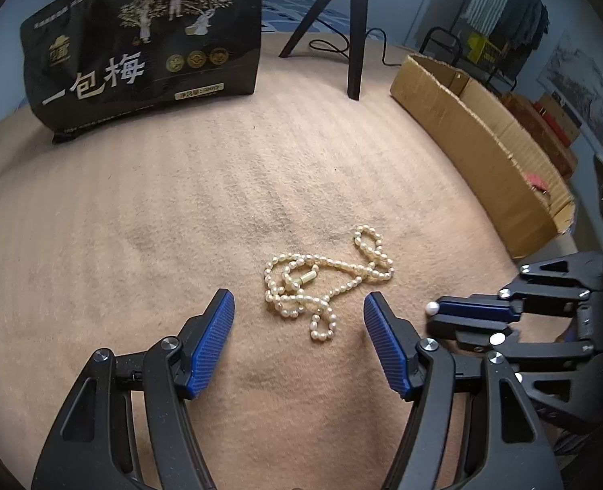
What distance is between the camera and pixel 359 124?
0.701 feet

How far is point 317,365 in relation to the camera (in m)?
0.116

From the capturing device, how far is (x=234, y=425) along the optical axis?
0.095 meters

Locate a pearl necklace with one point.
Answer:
(324,283)

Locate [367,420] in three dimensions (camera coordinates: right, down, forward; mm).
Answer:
(35, 94, 106)

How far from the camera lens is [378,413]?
108 millimetres

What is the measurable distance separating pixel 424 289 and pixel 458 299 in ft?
0.081

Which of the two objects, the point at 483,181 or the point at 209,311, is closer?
the point at 209,311

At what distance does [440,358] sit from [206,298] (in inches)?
4.34

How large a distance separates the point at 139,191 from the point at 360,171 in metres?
0.162

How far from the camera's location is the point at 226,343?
113 millimetres

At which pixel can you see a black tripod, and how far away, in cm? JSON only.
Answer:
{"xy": [352, 38], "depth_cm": 20.3}

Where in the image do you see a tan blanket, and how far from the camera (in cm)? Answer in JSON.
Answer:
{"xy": [175, 219], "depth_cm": 13.6}

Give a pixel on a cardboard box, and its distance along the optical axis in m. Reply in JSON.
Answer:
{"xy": [477, 138], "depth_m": 0.172}

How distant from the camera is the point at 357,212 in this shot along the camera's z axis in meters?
0.163

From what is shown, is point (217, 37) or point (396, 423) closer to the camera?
point (396, 423)

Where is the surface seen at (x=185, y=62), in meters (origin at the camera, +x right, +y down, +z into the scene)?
(-0.099, -0.154, 0.151)

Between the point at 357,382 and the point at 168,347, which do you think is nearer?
the point at 168,347

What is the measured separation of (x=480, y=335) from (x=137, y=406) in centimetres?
18.7

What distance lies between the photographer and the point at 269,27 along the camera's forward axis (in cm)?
36.7

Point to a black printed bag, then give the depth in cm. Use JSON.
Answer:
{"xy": [146, 46], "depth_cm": 12.5}

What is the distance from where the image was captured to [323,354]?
119 millimetres
